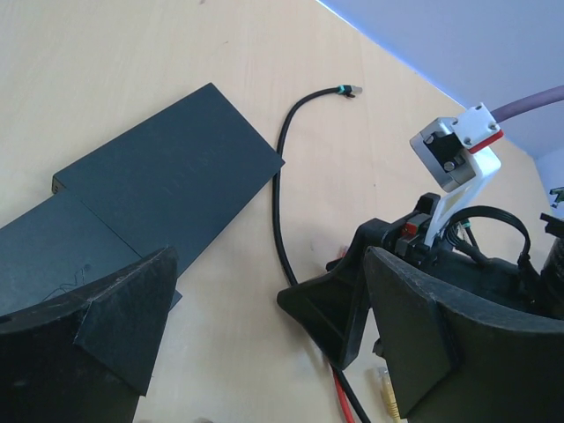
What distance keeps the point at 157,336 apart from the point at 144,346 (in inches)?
0.47

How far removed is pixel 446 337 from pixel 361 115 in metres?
0.437

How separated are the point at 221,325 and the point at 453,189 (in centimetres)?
18.1

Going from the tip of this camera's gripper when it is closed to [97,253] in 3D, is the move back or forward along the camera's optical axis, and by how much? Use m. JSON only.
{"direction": "forward", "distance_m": 0.052}

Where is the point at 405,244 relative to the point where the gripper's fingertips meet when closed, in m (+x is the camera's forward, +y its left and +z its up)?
(0.035, -0.071, 0.001)

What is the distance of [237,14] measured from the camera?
0.402 meters

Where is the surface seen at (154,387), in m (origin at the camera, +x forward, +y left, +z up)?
(0.214, 0.081, -0.107)

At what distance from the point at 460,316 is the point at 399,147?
461 millimetres

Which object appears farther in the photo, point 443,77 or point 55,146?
point 443,77

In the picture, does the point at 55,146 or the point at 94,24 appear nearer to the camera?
the point at 55,146

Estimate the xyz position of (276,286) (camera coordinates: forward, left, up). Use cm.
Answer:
(29.2, 0.7, -5.9)

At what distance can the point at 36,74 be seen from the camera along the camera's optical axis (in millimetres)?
246

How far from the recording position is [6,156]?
0.216m

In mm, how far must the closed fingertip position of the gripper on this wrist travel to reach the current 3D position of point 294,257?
167

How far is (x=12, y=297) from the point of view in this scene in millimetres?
172

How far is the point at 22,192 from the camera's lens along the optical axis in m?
0.213

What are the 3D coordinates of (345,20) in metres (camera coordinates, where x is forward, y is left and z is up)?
(0.556, -0.098, 0.318)

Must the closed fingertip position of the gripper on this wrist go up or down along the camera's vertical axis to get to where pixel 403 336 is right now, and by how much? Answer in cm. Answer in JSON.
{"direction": "down", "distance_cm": 2.0}

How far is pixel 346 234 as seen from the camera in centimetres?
36.6

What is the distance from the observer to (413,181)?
484 mm

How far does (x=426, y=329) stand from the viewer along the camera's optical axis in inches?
3.42

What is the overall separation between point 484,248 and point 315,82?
360mm

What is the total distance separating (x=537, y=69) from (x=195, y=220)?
0.714 metres

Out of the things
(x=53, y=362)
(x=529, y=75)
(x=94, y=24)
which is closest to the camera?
(x=53, y=362)

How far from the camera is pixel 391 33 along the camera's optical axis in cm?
57.9

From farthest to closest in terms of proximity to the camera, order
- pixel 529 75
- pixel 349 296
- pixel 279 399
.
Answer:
pixel 529 75, pixel 279 399, pixel 349 296

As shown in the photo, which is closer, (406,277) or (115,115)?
(406,277)
